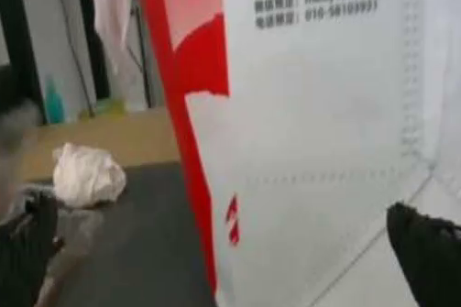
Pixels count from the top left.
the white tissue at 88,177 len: 0.083 meters
